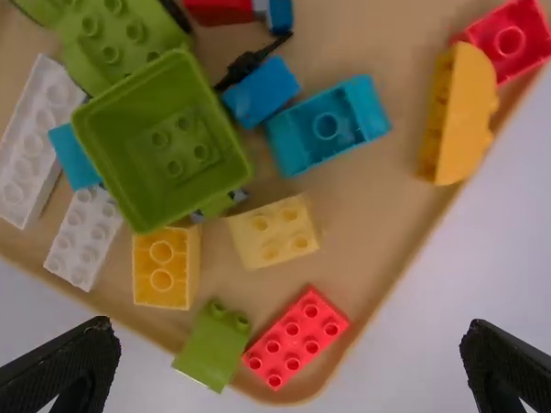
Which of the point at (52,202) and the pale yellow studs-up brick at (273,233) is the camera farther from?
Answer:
The point at (52,202).
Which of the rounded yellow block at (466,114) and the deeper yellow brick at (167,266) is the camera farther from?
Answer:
The deeper yellow brick.
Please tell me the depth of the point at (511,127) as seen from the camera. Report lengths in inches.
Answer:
7.4 in.
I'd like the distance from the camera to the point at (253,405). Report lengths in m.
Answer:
0.237 m.
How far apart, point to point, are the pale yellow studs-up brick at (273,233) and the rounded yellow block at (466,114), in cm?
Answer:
10.9 cm.
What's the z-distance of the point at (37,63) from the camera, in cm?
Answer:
20.0 cm.
